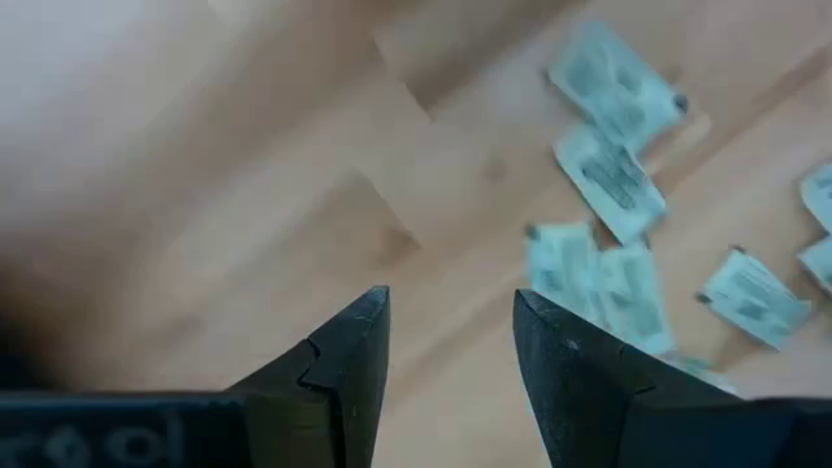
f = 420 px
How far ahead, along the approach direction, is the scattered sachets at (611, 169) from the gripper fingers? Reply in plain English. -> Something like 0.108 m.
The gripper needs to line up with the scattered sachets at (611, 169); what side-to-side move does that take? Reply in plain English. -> Approximately 0.084 m to the right.
